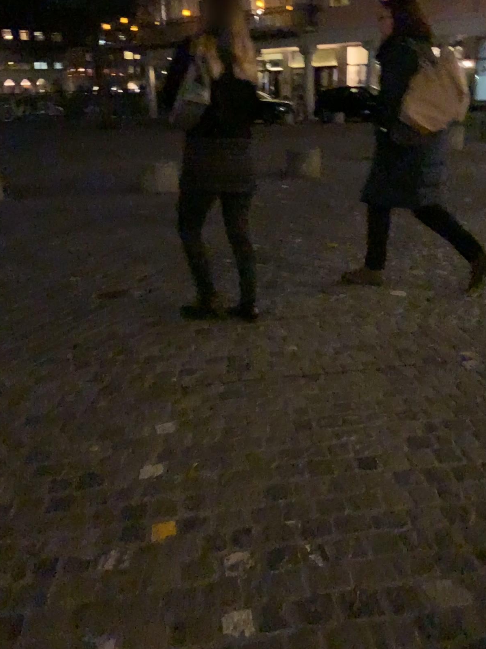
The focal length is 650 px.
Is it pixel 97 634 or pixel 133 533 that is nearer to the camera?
pixel 97 634

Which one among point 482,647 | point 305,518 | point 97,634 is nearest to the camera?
point 482,647

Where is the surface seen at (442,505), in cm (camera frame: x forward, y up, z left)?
(194, -54, -60)

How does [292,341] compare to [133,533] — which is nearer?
[133,533]

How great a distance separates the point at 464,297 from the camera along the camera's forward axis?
3805mm

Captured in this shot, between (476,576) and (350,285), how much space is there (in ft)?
8.49

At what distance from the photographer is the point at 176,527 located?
6.42ft

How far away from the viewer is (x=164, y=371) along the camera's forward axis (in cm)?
305

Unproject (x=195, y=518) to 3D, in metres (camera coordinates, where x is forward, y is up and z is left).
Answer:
(1.99, -0.59, 0.15)

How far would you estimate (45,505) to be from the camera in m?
2.13

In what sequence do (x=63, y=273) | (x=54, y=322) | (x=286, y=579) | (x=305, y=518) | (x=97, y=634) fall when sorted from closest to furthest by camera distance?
1. (x=97, y=634)
2. (x=286, y=579)
3. (x=305, y=518)
4. (x=54, y=322)
5. (x=63, y=273)

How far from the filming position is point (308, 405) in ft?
8.63

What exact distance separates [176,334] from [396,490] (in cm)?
174

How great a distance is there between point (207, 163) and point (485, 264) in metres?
2.23

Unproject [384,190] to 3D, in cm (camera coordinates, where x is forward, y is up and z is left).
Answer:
(376, 78, -83)

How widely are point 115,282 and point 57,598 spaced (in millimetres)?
3061

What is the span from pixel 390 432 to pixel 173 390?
978mm

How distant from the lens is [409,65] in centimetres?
344

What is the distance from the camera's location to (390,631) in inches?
60.1

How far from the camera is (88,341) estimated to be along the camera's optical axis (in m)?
3.52

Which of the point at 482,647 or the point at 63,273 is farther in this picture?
the point at 63,273

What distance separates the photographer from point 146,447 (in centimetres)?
241

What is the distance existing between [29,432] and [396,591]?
1.58m
